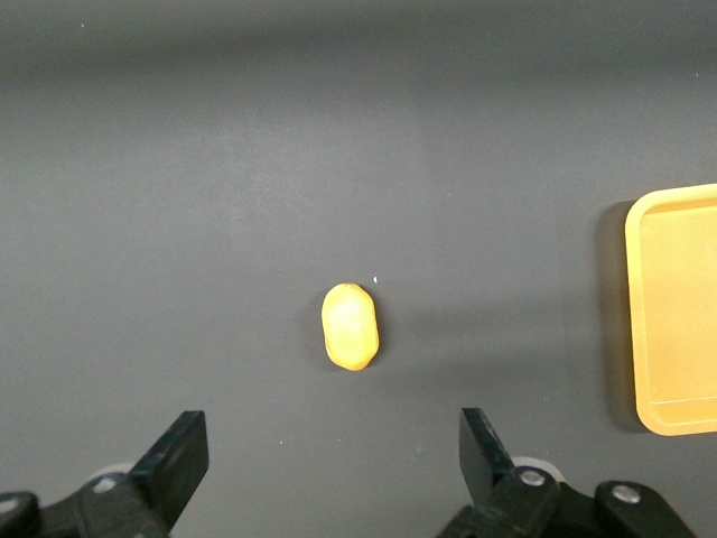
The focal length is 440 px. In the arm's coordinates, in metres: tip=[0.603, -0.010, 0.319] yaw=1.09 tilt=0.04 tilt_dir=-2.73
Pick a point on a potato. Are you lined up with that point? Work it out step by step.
Potato: at (350, 327)
Spot straight below the gripper: (360, 317)
Offset right in the picture ≈ -0.011 m
Offset up in the picture ≈ -0.010 m
Picture right, in the arm's axes = (cos(yaw), sin(yaw)) = (cos(1.09), sin(1.09)) = (0.462, 0.887)
Picture up, in the arm's axes = (-sin(yaw), cos(yaw)) = (-0.887, 0.462)
Move = offset right × picture right + offset up × picture up = -0.011 × (0.462, 0.887) + (-0.010) × (-0.887, 0.462) = (0.004, -0.014) m
Goal = tip + move = (0.603, -0.010) + (0.004, -0.014) = (0.607, -0.024) m
Length of the move = √(0.004² + (-0.014)²) = 0.015 m
Lined up (within 0.02 m)? 0.015 < 0.02, so yes
